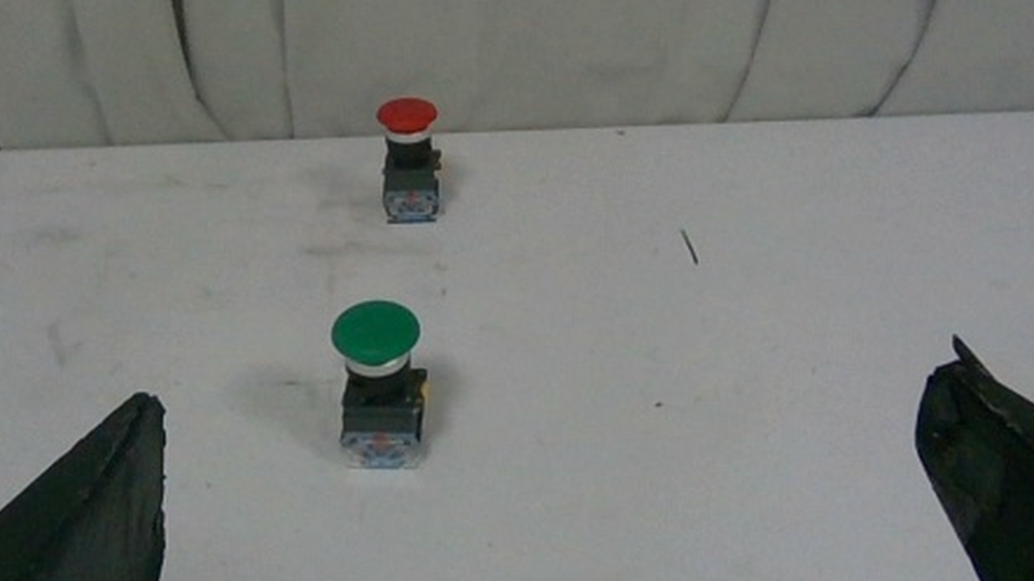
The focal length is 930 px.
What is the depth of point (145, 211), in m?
0.631
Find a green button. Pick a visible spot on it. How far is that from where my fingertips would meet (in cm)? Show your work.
Where the fingertips would meet: pixel (506, 397), depth: about 10.0 cm
Green button: pixel (372, 330), depth: about 39.9 cm
Forward = object depth - fingertip depth = 39.9 - 10.0 = 29.9 cm
Right of the fingertips: about -3.4 cm
Down from the fingertips: about 3.8 cm
Straight-line distance = sqrt(forward^2 + right^2 + down^2) = sqrt(29.9^2 + (-3.4)^2 + 3.8^2) = 30.3 cm
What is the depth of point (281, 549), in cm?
39.4
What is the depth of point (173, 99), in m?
0.675
